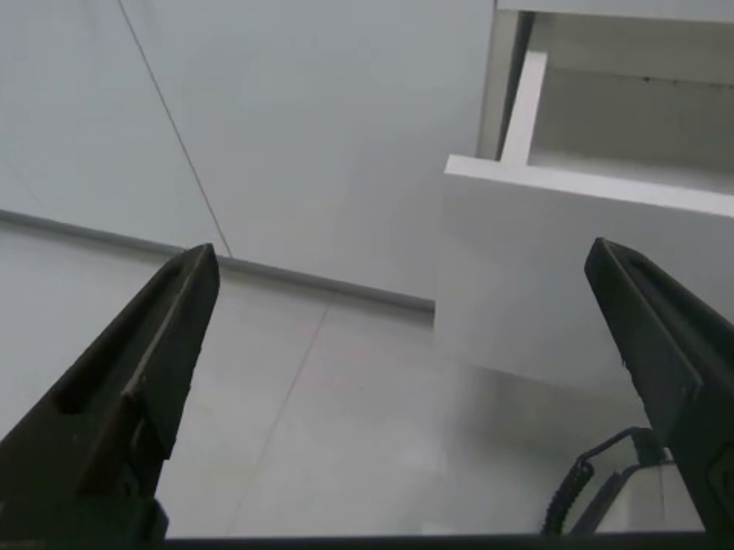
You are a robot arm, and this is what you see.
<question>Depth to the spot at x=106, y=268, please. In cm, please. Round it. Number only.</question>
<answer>96</answer>
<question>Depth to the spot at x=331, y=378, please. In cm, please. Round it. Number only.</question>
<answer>79</answer>
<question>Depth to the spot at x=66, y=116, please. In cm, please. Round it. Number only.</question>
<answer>68</answer>
